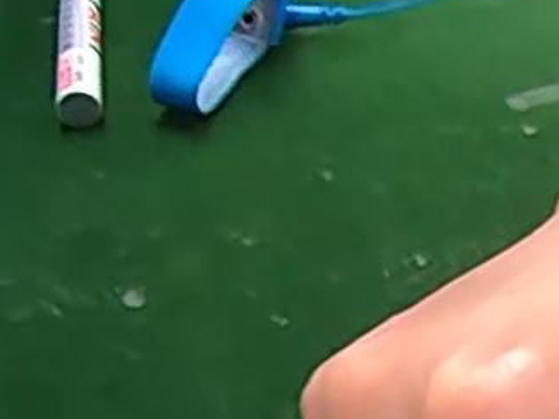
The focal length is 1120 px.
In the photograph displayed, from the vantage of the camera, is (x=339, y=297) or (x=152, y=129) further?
(x=152, y=129)

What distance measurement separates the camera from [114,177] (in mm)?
363

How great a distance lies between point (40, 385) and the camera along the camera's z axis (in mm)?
295

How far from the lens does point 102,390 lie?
11.41 inches

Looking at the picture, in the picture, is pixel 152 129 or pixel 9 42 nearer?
pixel 152 129

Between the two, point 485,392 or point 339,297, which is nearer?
point 485,392

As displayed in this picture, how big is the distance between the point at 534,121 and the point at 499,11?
72 millimetres

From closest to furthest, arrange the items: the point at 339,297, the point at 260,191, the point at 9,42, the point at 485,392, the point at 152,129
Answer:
1. the point at 485,392
2. the point at 339,297
3. the point at 260,191
4. the point at 152,129
5. the point at 9,42

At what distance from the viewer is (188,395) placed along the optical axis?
0.933ft

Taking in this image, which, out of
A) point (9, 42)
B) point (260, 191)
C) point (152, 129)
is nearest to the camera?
point (260, 191)

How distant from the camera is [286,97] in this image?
39.1 cm

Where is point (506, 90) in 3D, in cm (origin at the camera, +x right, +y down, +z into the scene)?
(7.8, -4.1, 38.2)

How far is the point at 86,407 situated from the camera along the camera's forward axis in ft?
0.934

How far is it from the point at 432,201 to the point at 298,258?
0.158 feet

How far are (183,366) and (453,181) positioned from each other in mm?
110

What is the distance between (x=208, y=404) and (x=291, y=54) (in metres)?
0.166

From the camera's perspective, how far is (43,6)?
453mm

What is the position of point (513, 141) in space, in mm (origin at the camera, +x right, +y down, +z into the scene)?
(76, -22, 361)

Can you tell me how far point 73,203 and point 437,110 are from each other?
0.125 metres

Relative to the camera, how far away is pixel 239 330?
0.305 metres

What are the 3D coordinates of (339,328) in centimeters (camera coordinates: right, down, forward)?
(1.6, 3.2, 30.1)

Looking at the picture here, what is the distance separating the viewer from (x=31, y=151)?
14.74 inches

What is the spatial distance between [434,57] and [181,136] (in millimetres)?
96
